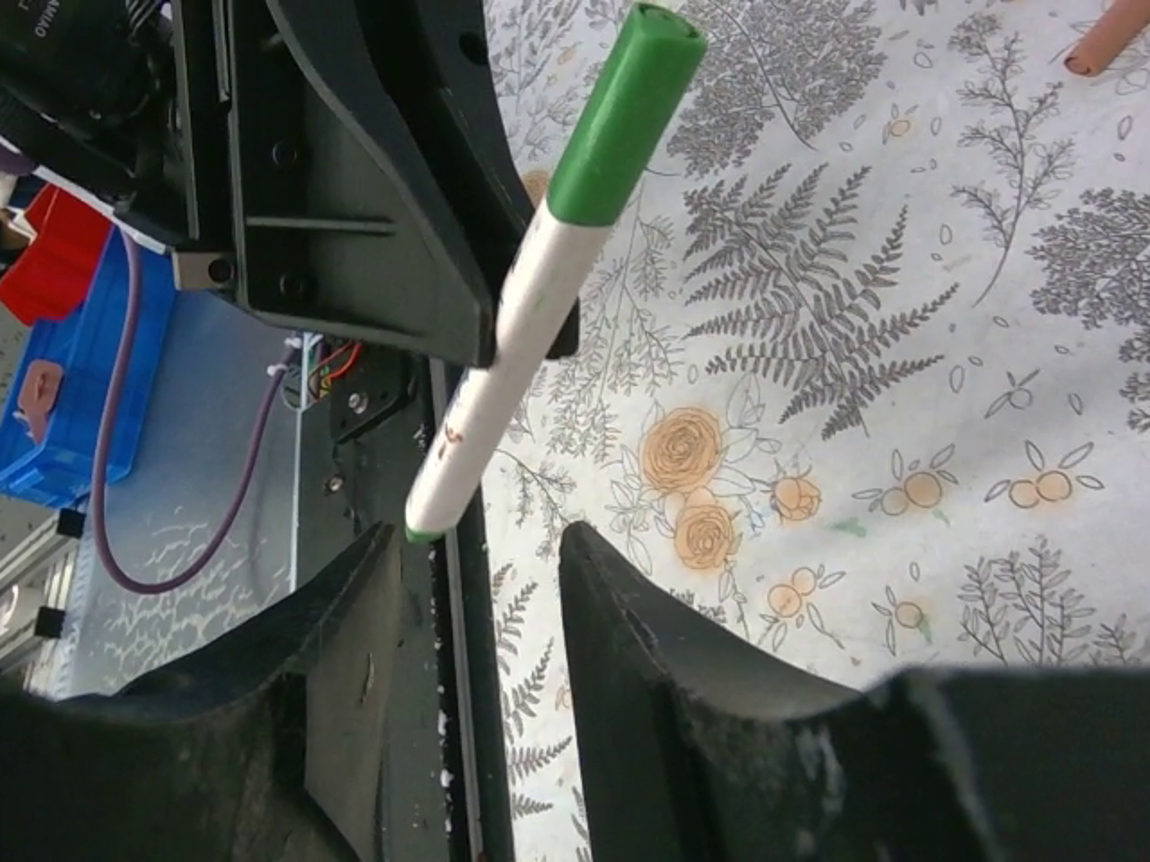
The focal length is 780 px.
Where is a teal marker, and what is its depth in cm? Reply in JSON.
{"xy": [658, 49], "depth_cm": 10.3}
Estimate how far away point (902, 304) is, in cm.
29.1
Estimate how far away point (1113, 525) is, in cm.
22.5
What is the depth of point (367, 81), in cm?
15.6
